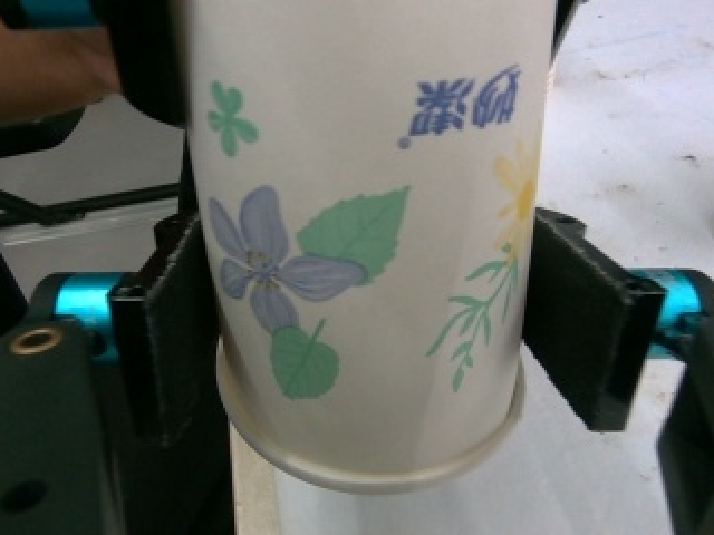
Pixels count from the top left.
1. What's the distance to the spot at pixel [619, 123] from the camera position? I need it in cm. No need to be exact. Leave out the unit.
32
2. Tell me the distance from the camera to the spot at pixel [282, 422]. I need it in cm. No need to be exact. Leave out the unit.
9
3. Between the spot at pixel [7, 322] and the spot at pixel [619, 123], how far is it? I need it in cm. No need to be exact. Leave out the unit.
52
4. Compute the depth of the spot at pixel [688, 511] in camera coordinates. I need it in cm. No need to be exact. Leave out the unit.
7
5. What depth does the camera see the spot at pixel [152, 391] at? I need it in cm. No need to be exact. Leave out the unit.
7
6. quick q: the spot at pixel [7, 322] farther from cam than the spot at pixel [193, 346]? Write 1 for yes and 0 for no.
1
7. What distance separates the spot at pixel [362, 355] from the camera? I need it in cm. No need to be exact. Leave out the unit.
8
